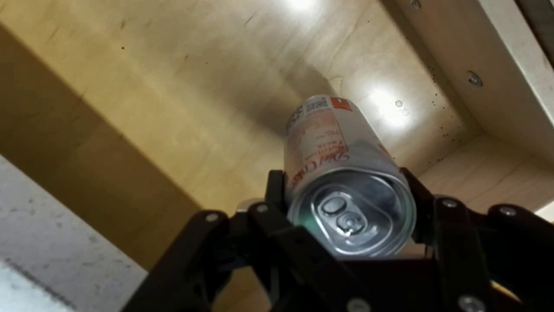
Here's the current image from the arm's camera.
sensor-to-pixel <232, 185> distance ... 27.1 cm
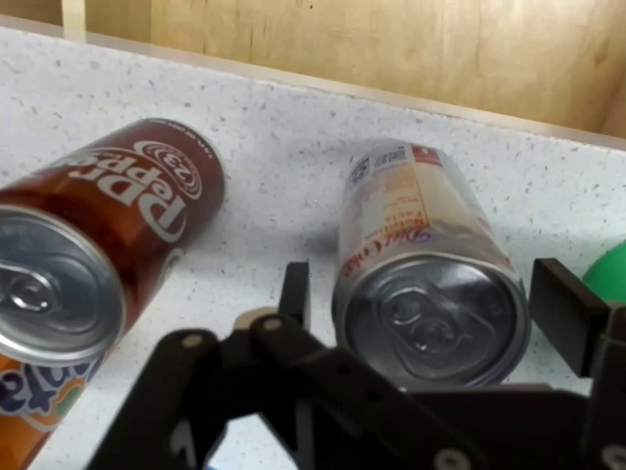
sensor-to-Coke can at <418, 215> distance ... 14.8 cm
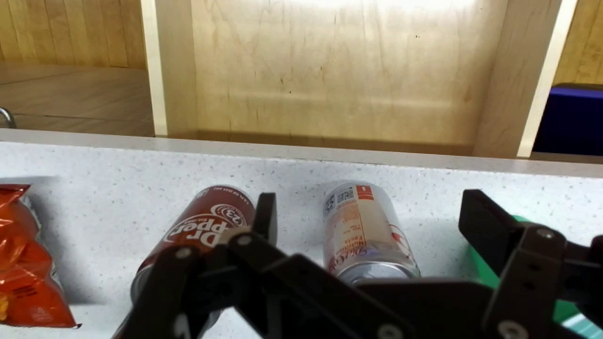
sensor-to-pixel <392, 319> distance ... 7.4 cm
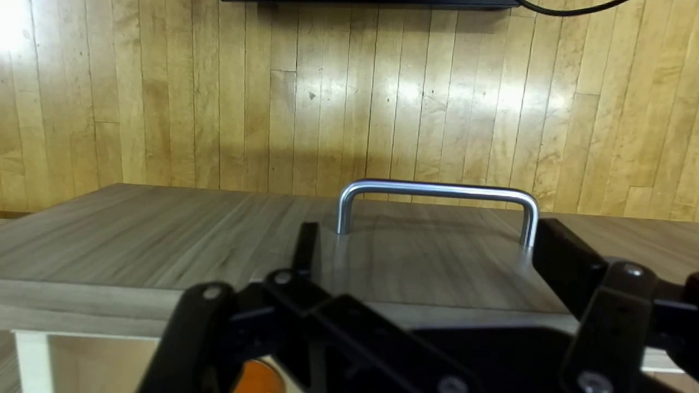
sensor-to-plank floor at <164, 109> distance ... 90.6 cm
